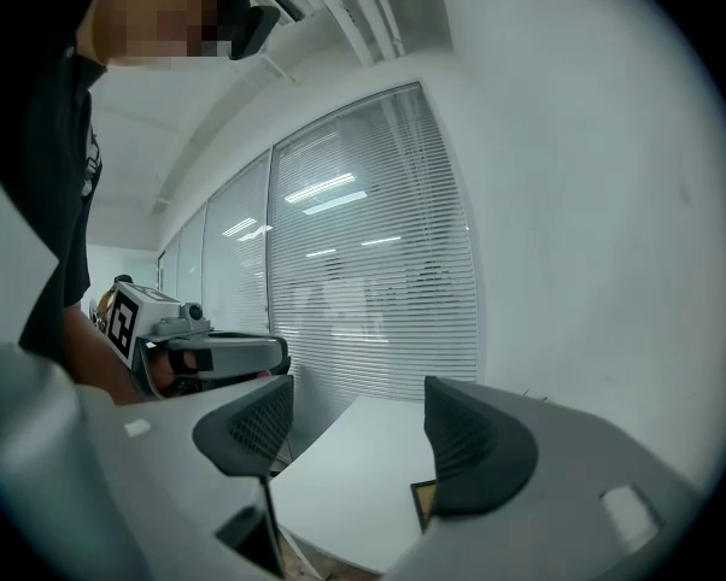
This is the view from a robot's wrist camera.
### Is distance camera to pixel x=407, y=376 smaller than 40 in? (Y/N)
Y

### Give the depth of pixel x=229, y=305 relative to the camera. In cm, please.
around 130.5 cm

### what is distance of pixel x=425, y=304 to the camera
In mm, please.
around 721 mm

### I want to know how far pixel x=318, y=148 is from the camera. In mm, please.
around 975 mm

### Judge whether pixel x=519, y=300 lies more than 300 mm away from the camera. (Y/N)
Y

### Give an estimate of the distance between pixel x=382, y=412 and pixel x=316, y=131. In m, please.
around 1.658 m

